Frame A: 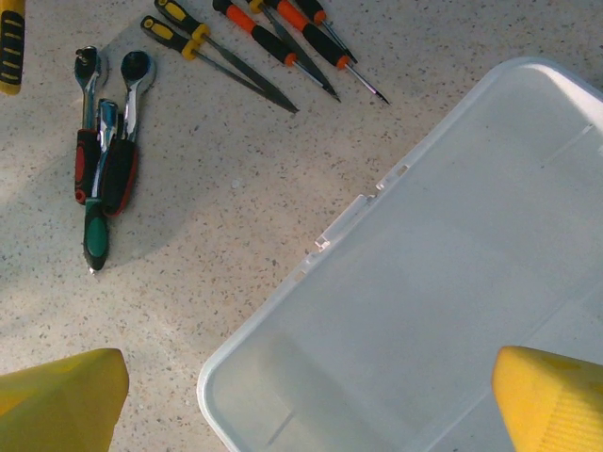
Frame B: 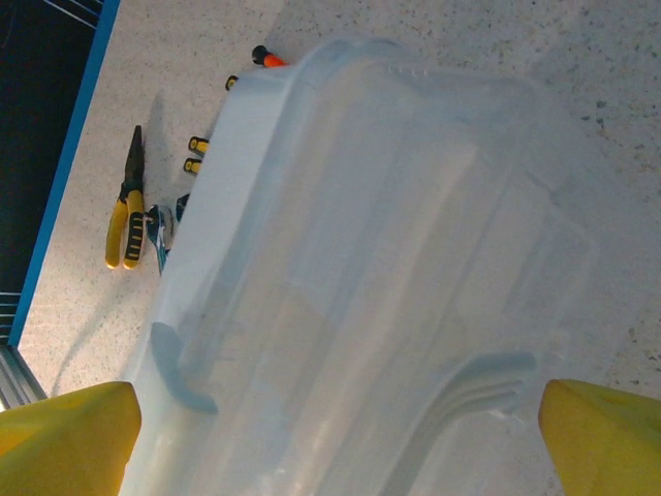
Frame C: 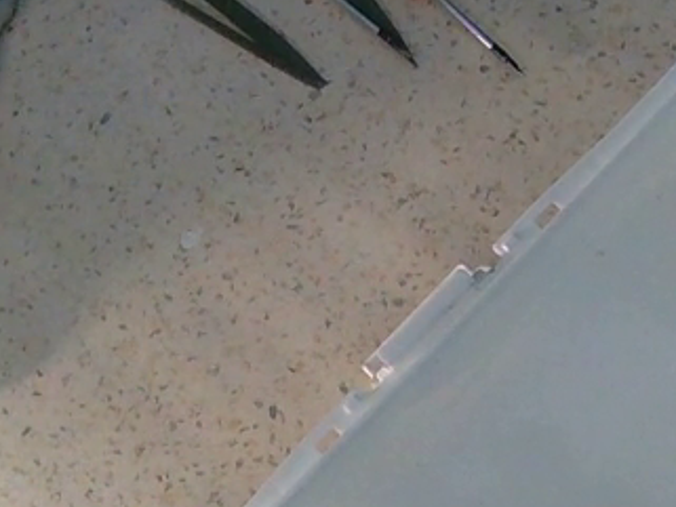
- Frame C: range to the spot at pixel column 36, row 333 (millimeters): 315
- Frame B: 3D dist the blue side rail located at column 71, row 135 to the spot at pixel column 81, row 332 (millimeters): 306
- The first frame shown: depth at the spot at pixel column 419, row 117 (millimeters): 272
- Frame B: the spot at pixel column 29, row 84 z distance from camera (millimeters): 566
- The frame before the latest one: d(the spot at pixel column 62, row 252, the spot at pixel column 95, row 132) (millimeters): 169
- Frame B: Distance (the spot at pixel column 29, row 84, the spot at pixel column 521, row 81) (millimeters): 649
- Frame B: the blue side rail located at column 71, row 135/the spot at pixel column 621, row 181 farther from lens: blue side rail located at column 71, row 135
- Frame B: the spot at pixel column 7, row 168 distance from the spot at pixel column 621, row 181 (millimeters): 726
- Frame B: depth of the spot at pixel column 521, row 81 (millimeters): 225
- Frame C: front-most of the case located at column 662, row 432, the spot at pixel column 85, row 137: case located at column 662, row 432
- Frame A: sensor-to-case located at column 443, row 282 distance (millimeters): 250
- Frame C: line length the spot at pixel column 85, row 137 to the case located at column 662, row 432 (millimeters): 239
